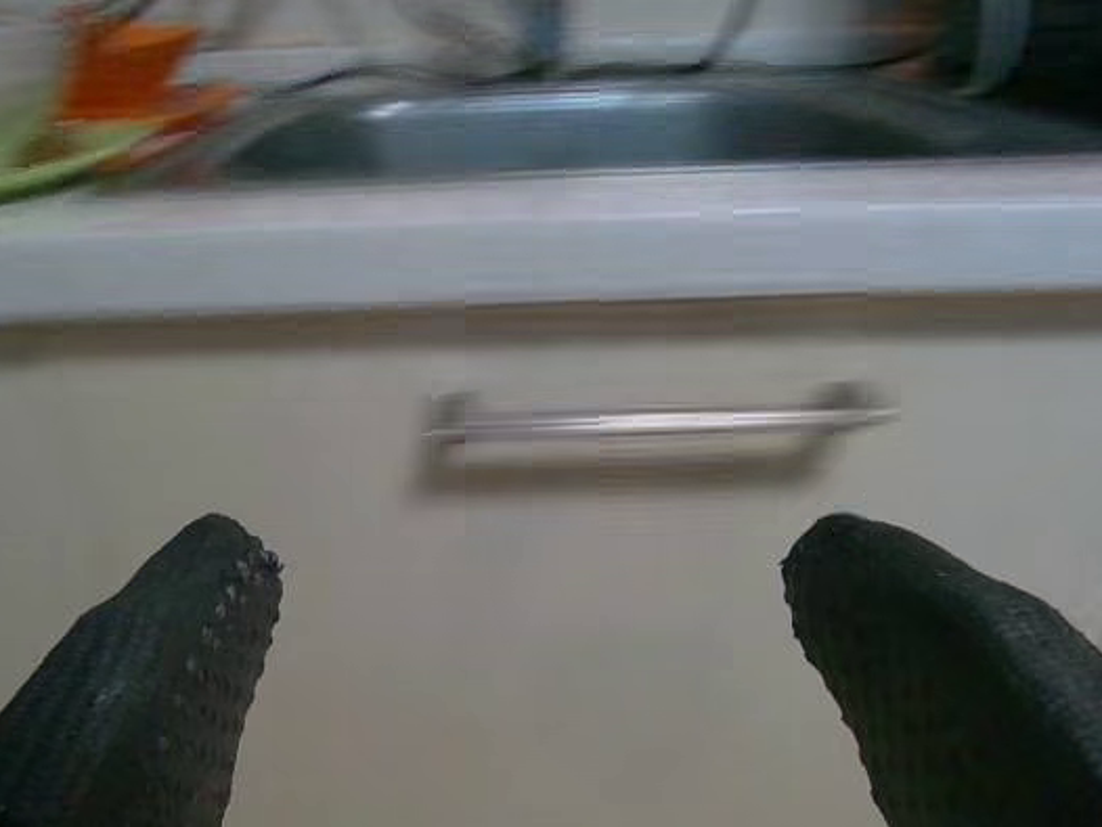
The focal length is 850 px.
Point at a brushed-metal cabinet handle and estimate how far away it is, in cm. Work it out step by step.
Position in the image: (845, 407)
Opposite edges: (427, 421), (890, 406)
Size in pixels = sqrt((890 - 427)^2 + (421 - 406)^2) = 463 px
Actual size ≈ 21.9 cm
Depth = focal length * actual size / size in pixels = 850 * 21.9 / 463 = 40.2 cm
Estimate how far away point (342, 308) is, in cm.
35.9
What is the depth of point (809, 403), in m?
0.398
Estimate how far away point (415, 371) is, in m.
0.383
